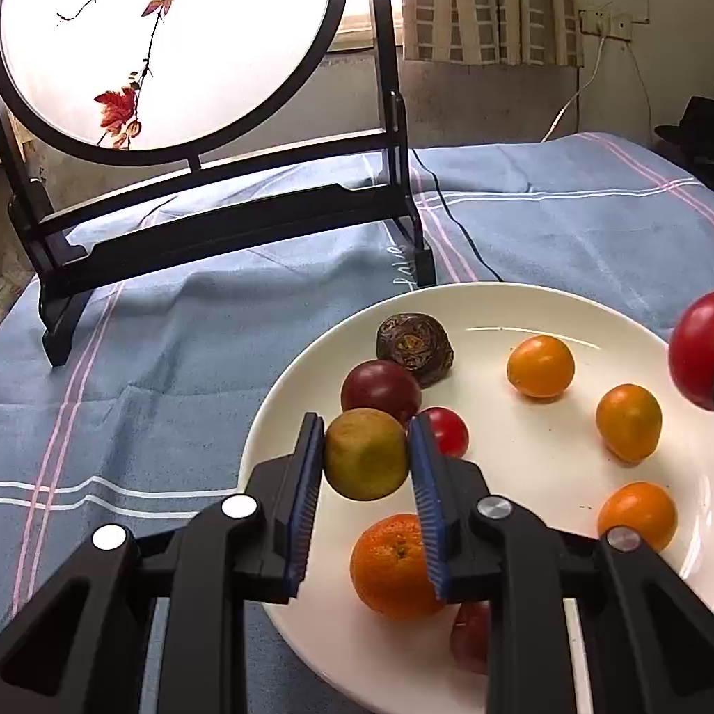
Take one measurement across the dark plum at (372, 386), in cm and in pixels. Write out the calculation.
True span ≈ 4.0 cm
Edges: (345, 380), (420, 399)
Apparent span = sqrt((420 - 345)^2 + (399 - 380)^2) = 77 px
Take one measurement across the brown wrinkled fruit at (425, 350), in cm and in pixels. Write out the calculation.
True span ≈ 4.8 cm
Edges: (382, 322), (450, 367)
Apparent span = sqrt((450 - 382)^2 + (367 - 322)^2) = 82 px
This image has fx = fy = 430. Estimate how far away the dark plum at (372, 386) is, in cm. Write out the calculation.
Depth = focal length * true span / apparent span = 430 * 4.0 / 77 = 22.3 cm
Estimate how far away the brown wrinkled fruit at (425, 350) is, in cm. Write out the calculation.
Depth = focal length * true span / apparent span = 430 * 4.8 / 82 = 25.2 cm
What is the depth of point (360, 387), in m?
0.21
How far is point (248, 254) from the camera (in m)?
0.41
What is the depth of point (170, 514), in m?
0.20
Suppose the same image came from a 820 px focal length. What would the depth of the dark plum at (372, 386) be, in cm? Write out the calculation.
Depth = focal length * true span / apparent span = 820 * 4.0 / 77 = 42.6 cm
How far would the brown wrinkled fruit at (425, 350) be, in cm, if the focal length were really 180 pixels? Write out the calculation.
Depth = focal length * true span / apparent span = 180 * 4.8 / 82 = 10.5 cm
